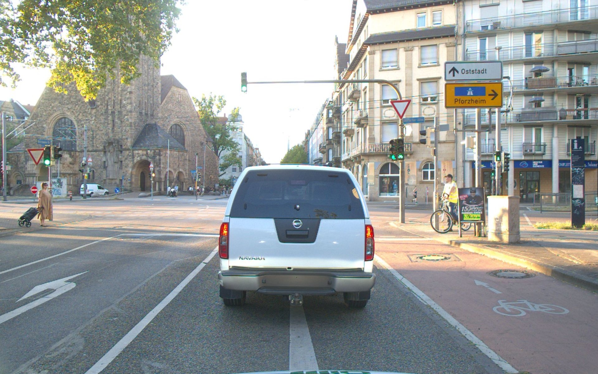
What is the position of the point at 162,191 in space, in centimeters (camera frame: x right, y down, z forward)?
(-2091, 105, 7415)

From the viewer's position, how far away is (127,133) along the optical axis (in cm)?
7656

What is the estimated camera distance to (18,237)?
15.8 m

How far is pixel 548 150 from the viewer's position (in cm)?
4606

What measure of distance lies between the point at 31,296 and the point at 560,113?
47754 millimetres

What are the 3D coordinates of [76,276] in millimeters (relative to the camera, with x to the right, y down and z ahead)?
(-3807, 1485, 8425)

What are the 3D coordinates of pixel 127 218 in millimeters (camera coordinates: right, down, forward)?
(-8187, 1547, 23373)

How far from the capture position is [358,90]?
57427 millimetres

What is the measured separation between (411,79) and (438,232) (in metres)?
37.2

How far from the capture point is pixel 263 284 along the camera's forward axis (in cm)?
544

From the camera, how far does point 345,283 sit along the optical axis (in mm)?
5384

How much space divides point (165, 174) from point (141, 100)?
12.5 metres

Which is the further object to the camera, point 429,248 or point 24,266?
point 429,248

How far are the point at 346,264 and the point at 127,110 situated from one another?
77082 millimetres

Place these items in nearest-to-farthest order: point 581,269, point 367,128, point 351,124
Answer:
point 581,269
point 367,128
point 351,124

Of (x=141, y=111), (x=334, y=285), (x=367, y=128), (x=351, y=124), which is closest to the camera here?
(x=334, y=285)

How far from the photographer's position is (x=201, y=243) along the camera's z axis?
41.6 ft

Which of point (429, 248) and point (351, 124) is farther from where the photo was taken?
point (351, 124)

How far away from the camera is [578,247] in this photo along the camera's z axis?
10286 millimetres

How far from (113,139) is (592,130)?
64.1 meters

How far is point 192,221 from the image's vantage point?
2005 cm

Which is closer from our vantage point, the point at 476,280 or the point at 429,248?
the point at 476,280

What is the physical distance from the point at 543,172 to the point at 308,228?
4971 cm
